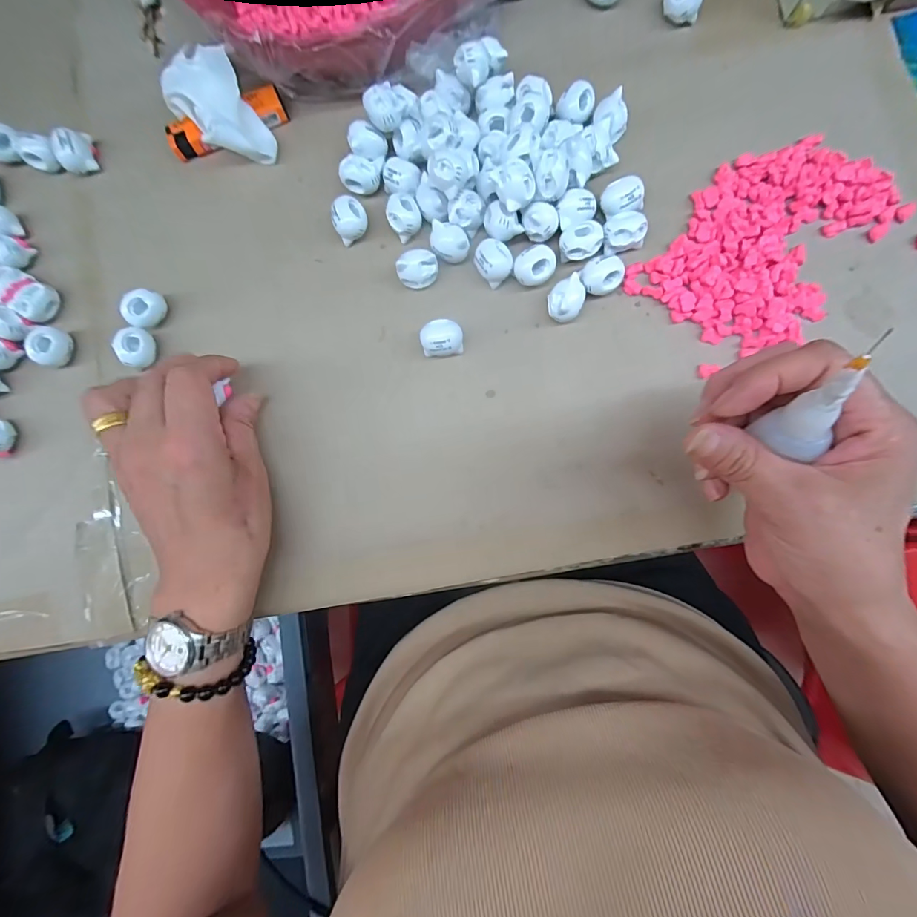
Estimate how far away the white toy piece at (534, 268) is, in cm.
26.8
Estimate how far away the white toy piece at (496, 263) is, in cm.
27.0
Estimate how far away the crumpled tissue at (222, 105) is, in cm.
28.5
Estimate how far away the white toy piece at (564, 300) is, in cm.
26.4
